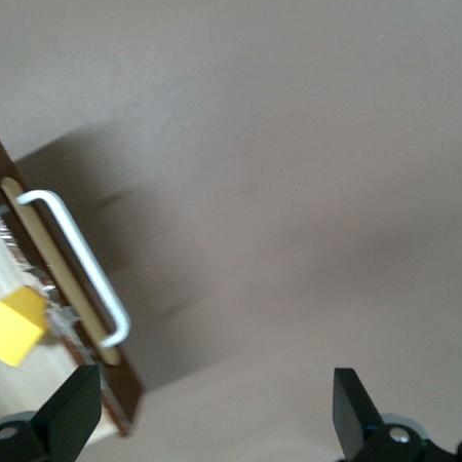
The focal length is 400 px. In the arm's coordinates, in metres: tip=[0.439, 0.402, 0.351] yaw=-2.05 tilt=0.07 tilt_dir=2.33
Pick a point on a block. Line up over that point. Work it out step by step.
Block: at (11, 328)
Spot straight below the gripper: (241, 229)
Error right in the picture ≈ -0.211 m
Error up in the picture ≈ -0.061 m
Picture right, in the arm's axes = (cos(yaw), sin(yaw)) = (cos(-2.05), sin(-2.05)) = (-0.461, -0.887)
Picture up, in the arm's axes = (-sin(yaw), cos(yaw)) = (0.887, -0.461)
Move = error right × picture right + error up × picture up = -0.211 × (-0.461, -0.887) + (-0.061) × (0.887, -0.461) = (0.043, 0.215) m
Target = tip + move = (0.439, 0.402) + (0.043, 0.215) = (0.482, 0.617) m
Distance to move = √(0.043² + 0.215²) = 0.219 m
Lined up before moving (within 0.02 m)? 0.219 ≥ 0.02, so no
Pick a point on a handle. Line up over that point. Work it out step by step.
Handle: at (89, 260)
Spot straight below the gripper: (241, 229)
Error right in the picture ≈ -0.142 m
Error up in the picture ≈ -0.003 m
Picture right, in the arm's axes = (cos(yaw), sin(yaw)) = (cos(-2.05), sin(-2.05)) = (-0.461, -0.887)
Picture up, in the arm's axes = (-sin(yaw), cos(yaw)) = (0.887, -0.461)
Move = error right × picture right + error up × picture up = -0.142 × (-0.461, -0.887) + (-0.003) × (0.887, -0.461) = (0.063, 0.127) m
Target = tip + move = (0.439, 0.402) + (0.063, 0.127) = (0.502, 0.529) m
Distance to move = √(0.063² + 0.127²) = 0.142 m
Lined up before moving (within 0.02 m)? 0.142 ≥ 0.02, so no
